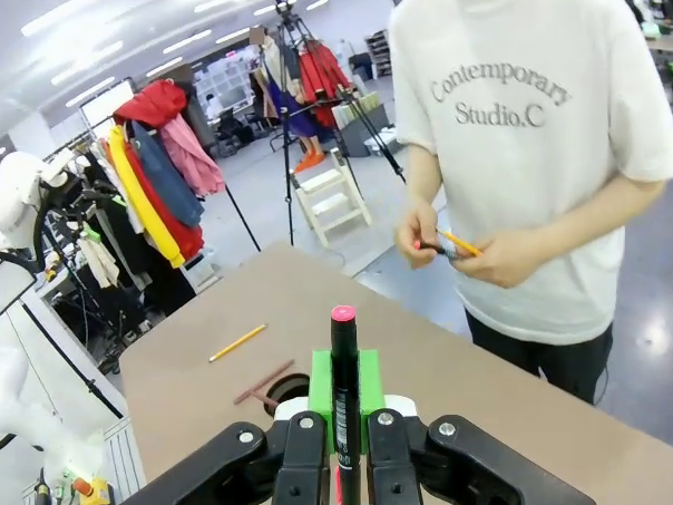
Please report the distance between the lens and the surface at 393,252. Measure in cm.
approx. 270.7 cm
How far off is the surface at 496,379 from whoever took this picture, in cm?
approx. 55.4 cm
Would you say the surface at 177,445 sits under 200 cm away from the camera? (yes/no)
yes
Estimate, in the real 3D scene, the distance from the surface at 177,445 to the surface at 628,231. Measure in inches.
approx. 95.6 in
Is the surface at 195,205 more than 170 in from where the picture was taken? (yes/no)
no
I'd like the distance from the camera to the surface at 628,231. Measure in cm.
approx. 193.6 cm
